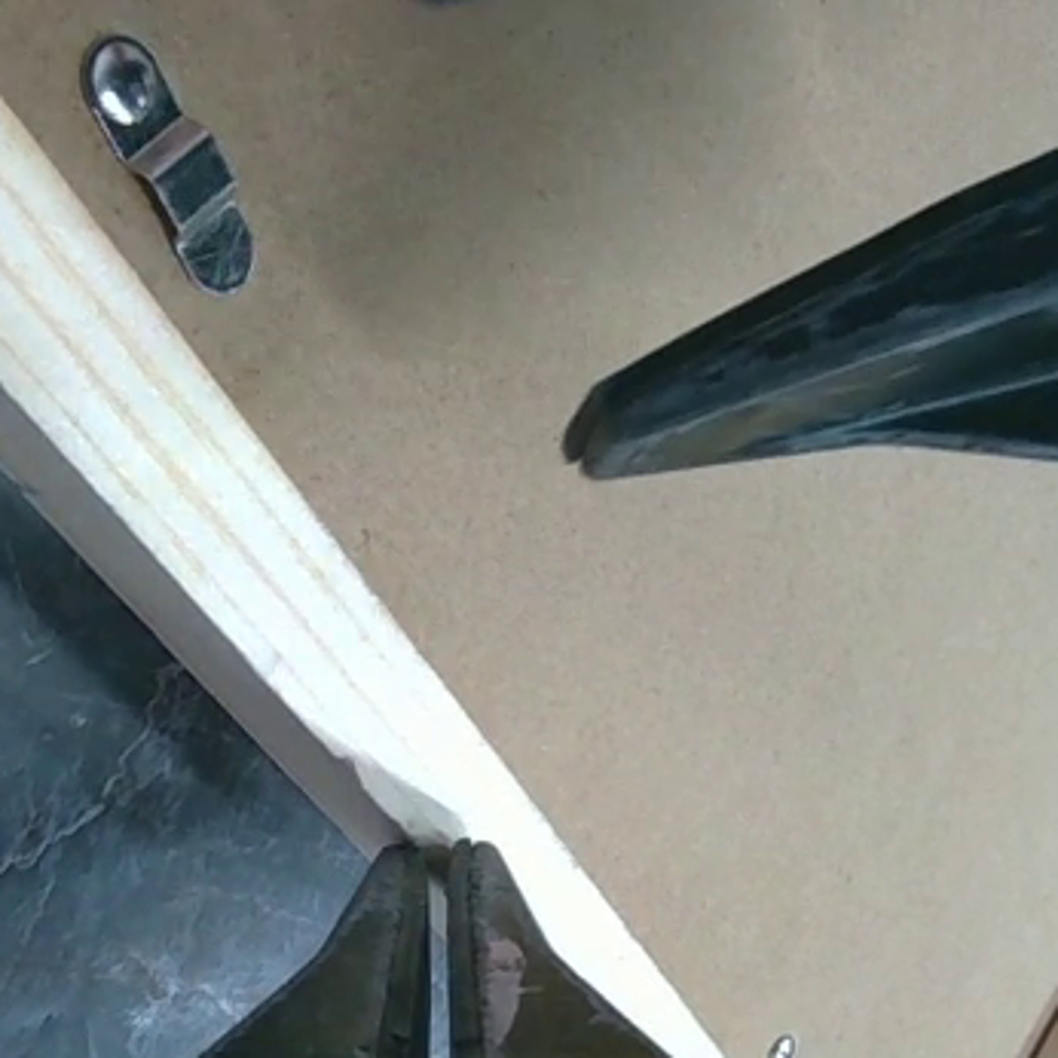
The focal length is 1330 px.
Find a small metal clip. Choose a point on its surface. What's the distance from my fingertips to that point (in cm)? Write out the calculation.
Where the fingertips would meet: pixel (434, 873), depth ≈ 14.9 cm
Small metal clip: pixel (157, 139), depth ≈ 11.3 cm
Forward = object depth − fingertip depth = 11.3 − 14.9 = -3.6 cm
Right of the fingertips ≈ -2.3 cm
Down from the fingertips ≈ -6.7 cm
Total distance = √(forward² + right² + down²) = √((-3.6)² + (-2.3)² + (-6.7)²) = 7.9 cm
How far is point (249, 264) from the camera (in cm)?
12.2
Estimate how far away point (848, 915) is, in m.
0.242
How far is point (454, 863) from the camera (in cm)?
13.6
